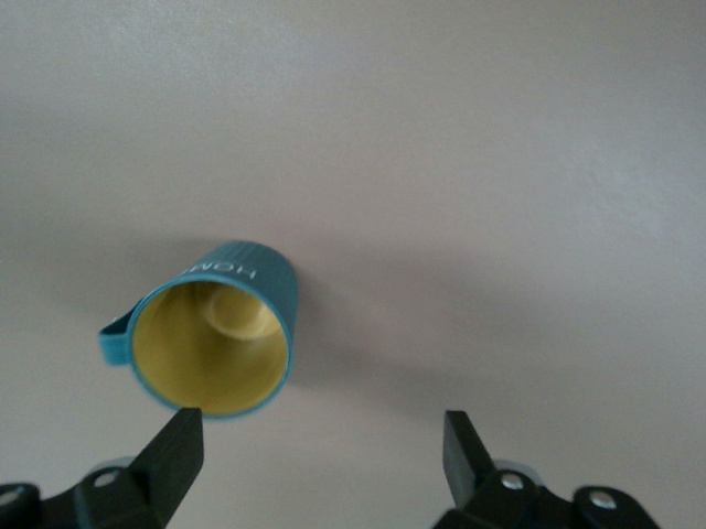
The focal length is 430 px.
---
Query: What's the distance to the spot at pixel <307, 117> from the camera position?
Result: About 282 millimeters.
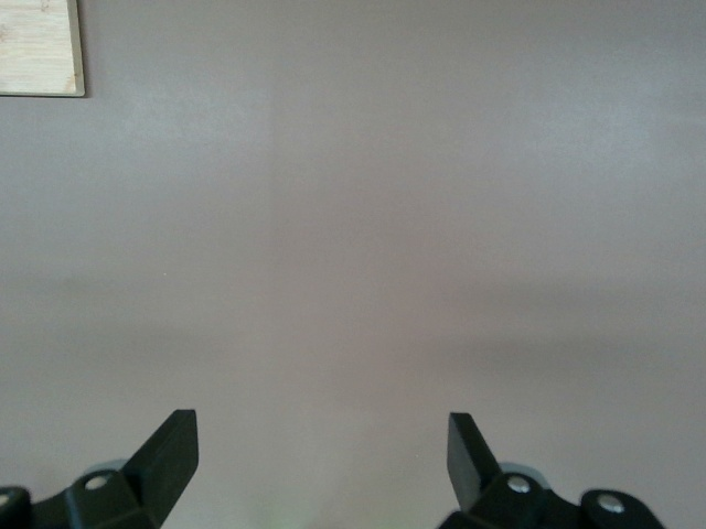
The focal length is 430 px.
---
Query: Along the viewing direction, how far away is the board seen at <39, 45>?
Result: About 509 millimeters.
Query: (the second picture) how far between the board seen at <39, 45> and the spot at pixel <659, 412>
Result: About 931 millimeters.
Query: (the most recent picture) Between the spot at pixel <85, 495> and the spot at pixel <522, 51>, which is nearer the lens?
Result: The spot at pixel <85, 495>.
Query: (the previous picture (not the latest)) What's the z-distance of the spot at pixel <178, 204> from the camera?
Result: About 292 millimeters.
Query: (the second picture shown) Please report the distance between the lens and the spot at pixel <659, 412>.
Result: About 587 millimeters.
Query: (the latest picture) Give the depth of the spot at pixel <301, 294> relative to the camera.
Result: About 566 millimeters.
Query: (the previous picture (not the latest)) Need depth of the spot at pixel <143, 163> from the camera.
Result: About 284 millimeters.
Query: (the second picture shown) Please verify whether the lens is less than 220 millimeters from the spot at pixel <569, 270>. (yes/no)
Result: No.
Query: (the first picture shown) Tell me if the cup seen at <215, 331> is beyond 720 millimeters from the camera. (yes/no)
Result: No.
